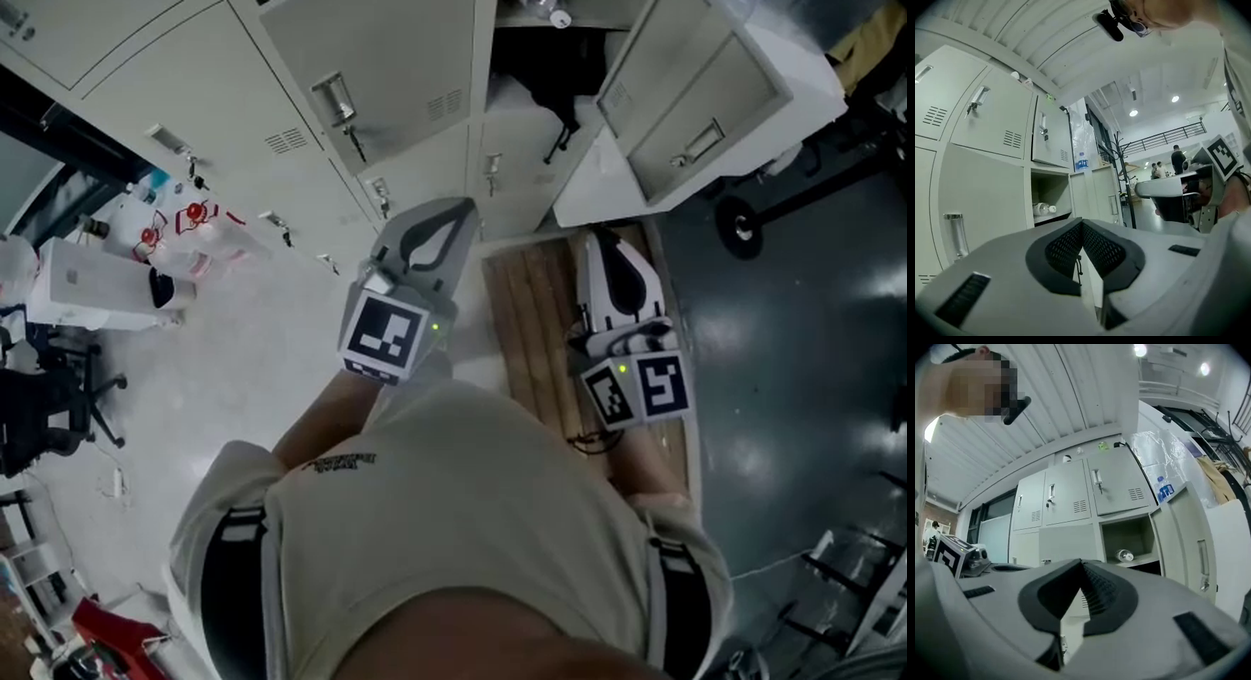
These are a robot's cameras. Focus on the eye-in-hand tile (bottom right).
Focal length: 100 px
1. Find the real distance, not the image one, between the bottle @ (1124, 556) and the point at (1118, 471).
A) 106 cm
B) 45 cm
C) 69 cm
B
2. Estimate the distance between the camera and the point at (1044, 506).
A) 113 cm
B) 58 cm
B
3. So how far away from us is the bottle @ (1124, 556) in this picture?
A) 78 cm
B) 43 cm
B
4. Tell me how far into the scene the point at (1149, 485) sits, measured from the camera.
A) 28 cm
B) 45 cm
B
5. What's the straight distance from the point at (1040, 484) over to the point at (1044, 506)?
A) 60 cm
B) 34 cm
C) 11 cm
D) 19 cm
D
6. how far away is the point at (1165, 536) from the camera in this shot
A) 15 cm
B) 32 cm
C) 22 cm
D) 11 cm
B
7. the point at (1055, 469) vs the point at (1030, 434), which is further away
A) the point at (1030, 434)
B) the point at (1055, 469)
A
